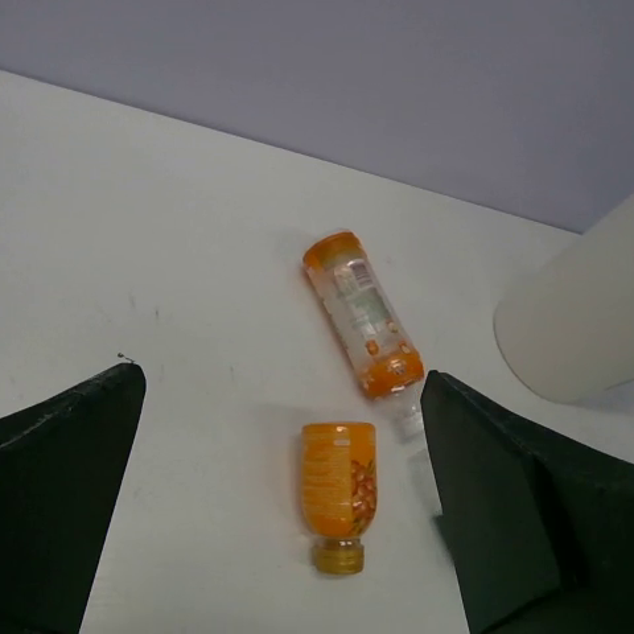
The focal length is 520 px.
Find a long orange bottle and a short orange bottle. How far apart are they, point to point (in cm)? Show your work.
Long orange bottle: pixel (385, 357), depth ≈ 49.2 cm
Short orange bottle: pixel (337, 469), depth ≈ 40.8 cm
Gap in the image plane ≈ 9.7 cm
Depth gap = 49.2 - 40.8 = 8.4 cm
Total distance = sqrt(gap in the image plane^2 + depth gap^2) = sqrt(9.7^2 + 8.4^2) = 12.8 cm
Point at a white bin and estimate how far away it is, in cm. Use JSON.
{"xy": [625, 307], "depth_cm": 50.7}
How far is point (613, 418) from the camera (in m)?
0.681
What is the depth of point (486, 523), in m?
0.098
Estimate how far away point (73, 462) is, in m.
0.107
